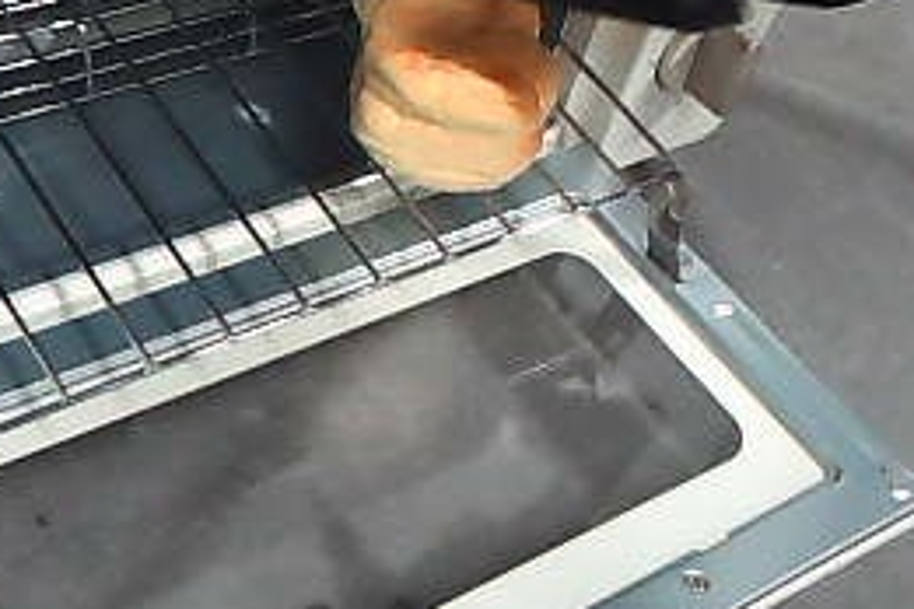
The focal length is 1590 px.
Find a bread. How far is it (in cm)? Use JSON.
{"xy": [460, 78], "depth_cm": 42.6}
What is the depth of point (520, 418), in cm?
49.8
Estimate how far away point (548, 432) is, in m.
0.497
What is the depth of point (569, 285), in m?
0.543
